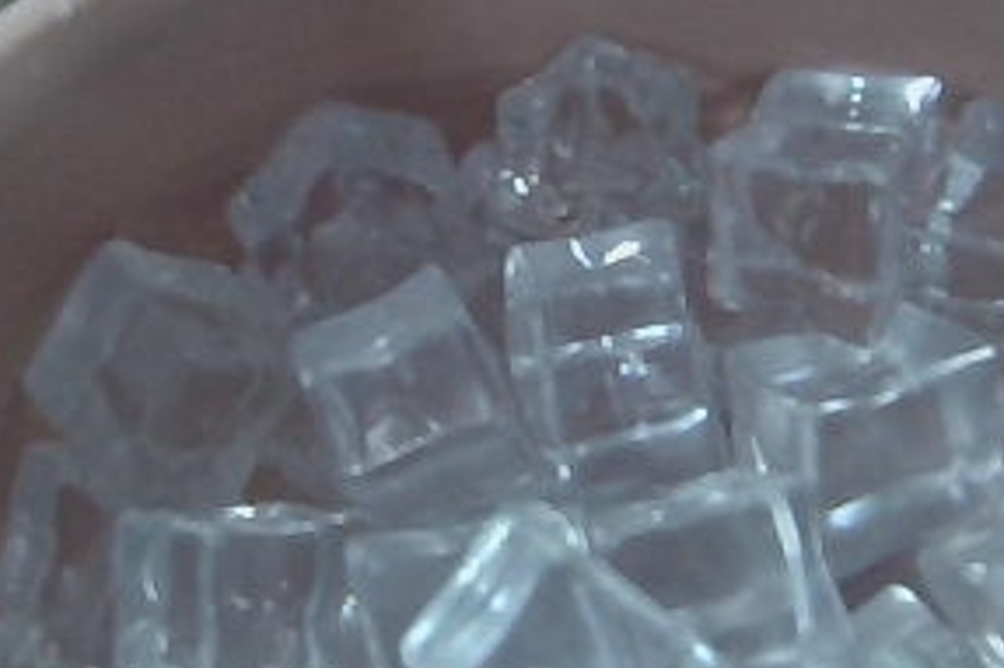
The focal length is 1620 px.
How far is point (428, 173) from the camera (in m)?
0.191
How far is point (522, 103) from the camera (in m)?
0.190
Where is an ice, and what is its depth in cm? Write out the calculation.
Position in the image: (155, 372)
Opposite edges: (101, 495), (216, 267)
Span in the image = √((216 − 101)² + (495 − 267)²) = 255 px
Actual span ≈ 3.0 cm
Distance from the camera = focal length × actual span / span in the image = 1620 × 3.0 / 255 = 19.1 cm
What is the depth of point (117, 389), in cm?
19.0
